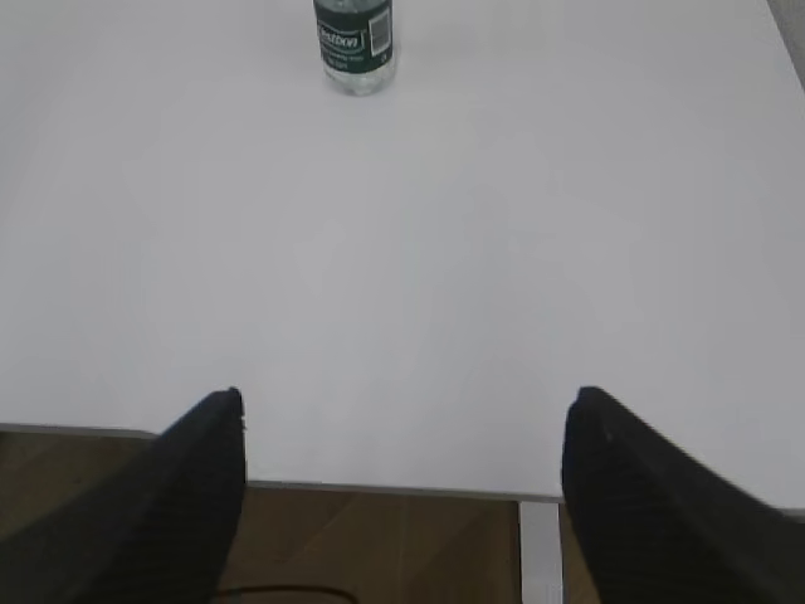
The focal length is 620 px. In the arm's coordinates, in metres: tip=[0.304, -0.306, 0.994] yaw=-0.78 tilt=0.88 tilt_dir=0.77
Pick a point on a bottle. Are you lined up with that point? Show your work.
Bottle: pixel (356, 32)
Going straight down, the gripper lands at: (378, 564)
Offset right in the picture ≈ -0.019 m
Offset up in the picture ≈ 0.322 m
Picture right, in the arm's axes = (cos(yaw), sin(yaw)) = (cos(-0.78), sin(-0.78)) = (0.711, -0.703)
Picture up, in the arm's axes = (-sin(yaw), cos(yaw)) = (0.703, 0.711)
Move = offset right × picture right + offset up × picture up = -0.019 × (0.711, -0.703) + 0.322 × (0.703, 0.711) = (0.213, 0.242) m
Goal = tip + move = (0.304, -0.306) + (0.213, 0.242) = (0.517, -0.064) m
Length of the move = √(0.213² + 0.242²) = 0.322 m
Lined up (within 0.02 m)? 0.322 ≥ 0.02, so no
